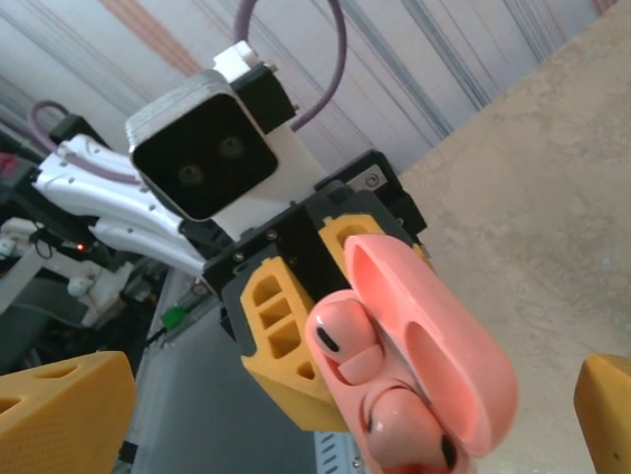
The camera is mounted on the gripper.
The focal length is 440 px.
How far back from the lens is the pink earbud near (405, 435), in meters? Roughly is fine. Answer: 0.09 metres
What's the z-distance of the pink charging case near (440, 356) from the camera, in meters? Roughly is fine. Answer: 0.09 metres
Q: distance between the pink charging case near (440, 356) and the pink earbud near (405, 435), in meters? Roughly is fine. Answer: 0.02 metres
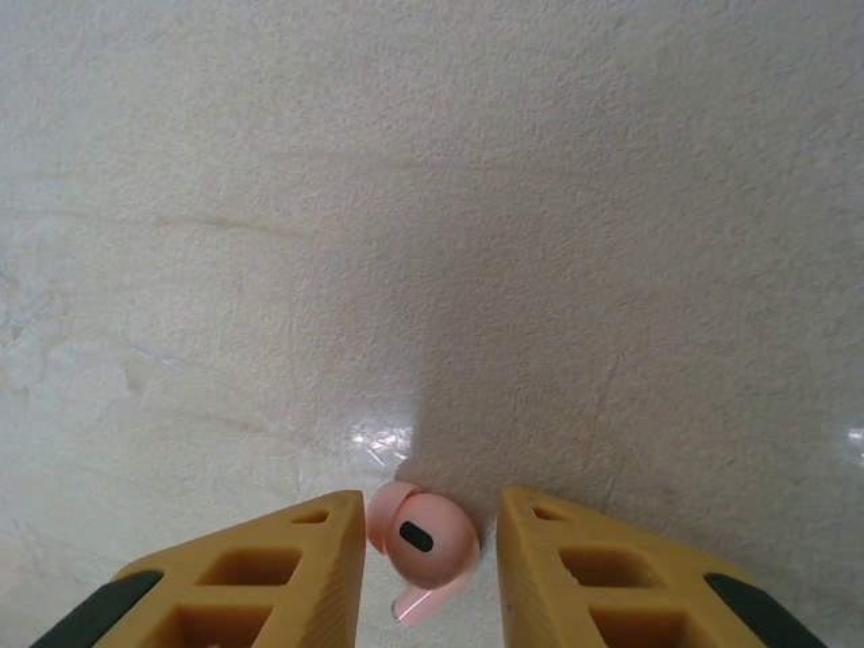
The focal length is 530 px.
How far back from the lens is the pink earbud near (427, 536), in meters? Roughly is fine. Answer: 0.09 metres
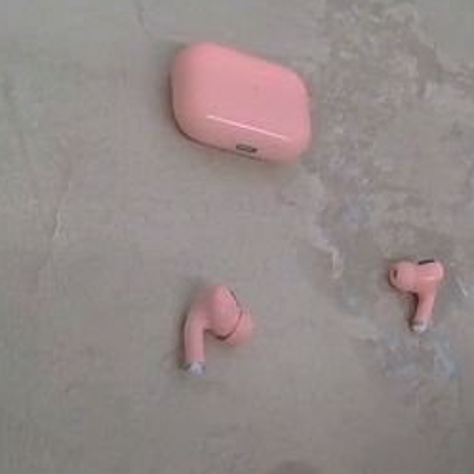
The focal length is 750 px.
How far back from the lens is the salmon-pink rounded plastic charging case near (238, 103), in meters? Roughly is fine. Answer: 0.29 metres
